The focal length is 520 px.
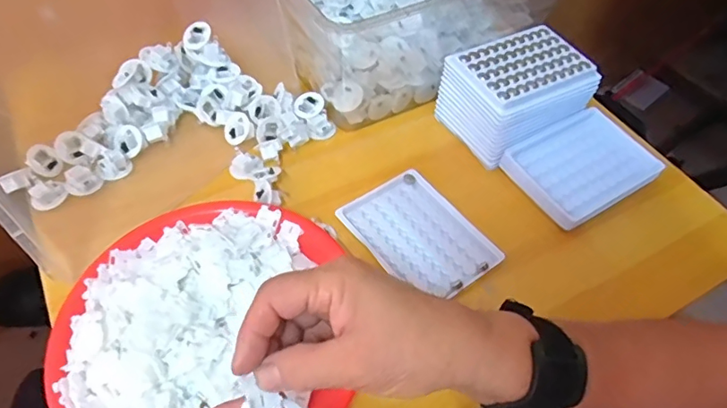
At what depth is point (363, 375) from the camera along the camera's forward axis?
24.9cm

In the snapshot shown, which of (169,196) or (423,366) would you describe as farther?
(169,196)

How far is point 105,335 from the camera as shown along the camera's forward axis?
1.223 feet

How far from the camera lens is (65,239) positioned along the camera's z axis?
1.504ft

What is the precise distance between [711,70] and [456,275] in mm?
1165

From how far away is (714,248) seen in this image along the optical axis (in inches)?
19.42

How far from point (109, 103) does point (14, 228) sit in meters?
0.187

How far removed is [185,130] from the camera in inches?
21.10

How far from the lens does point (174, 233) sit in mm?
445

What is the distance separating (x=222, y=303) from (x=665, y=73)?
4.533 ft

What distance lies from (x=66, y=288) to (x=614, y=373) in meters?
0.405

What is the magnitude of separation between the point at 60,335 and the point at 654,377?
39.9 centimetres

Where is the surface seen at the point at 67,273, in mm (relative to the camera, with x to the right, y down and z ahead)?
(-242, 57, 424)

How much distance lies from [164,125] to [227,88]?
0.075 m

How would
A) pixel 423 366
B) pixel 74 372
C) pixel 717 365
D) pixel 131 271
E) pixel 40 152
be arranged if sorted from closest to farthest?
pixel 423 366
pixel 717 365
pixel 74 372
pixel 131 271
pixel 40 152

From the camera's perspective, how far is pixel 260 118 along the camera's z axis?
1.754ft

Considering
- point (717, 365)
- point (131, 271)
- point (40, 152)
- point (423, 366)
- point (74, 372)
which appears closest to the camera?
point (423, 366)

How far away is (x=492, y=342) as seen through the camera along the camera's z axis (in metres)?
0.269

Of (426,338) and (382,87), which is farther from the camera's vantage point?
(382,87)

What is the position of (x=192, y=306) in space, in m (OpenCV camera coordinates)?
(-0.133, 0.080, 0.403)

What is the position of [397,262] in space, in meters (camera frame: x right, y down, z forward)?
(0.030, 0.051, 0.454)

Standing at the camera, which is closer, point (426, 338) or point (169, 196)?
point (426, 338)

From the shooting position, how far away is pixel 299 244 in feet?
1.470
